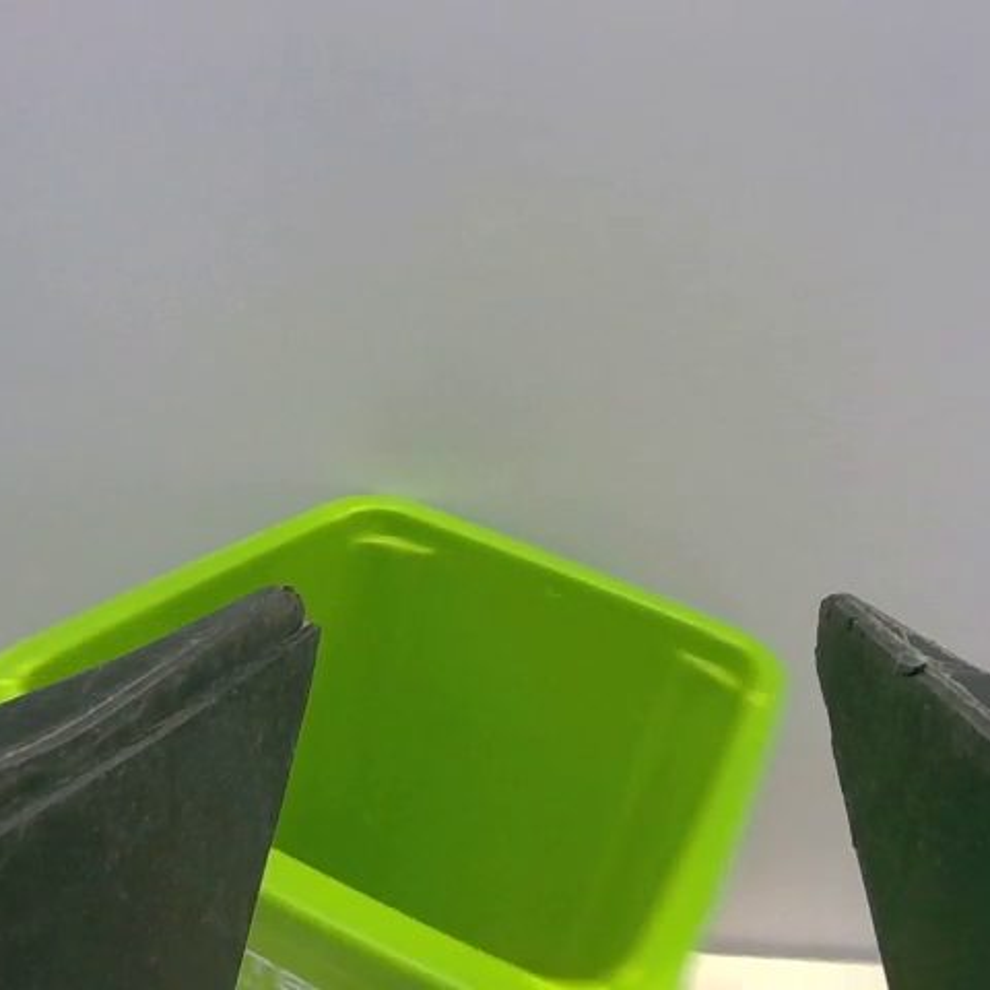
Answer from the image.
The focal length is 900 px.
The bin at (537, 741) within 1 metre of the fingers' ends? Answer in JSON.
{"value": true}
